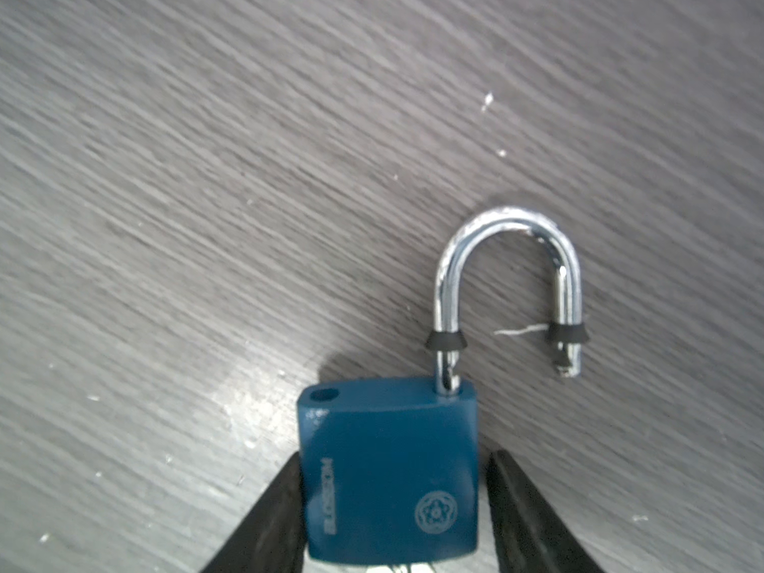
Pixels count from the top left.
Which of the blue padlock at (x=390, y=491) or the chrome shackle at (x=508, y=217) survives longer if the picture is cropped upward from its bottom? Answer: the chrome shackle
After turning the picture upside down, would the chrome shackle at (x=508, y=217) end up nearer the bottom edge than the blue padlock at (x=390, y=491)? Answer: yes
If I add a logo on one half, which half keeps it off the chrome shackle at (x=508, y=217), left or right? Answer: left
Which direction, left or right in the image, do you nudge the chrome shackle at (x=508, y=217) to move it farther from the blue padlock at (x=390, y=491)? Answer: right
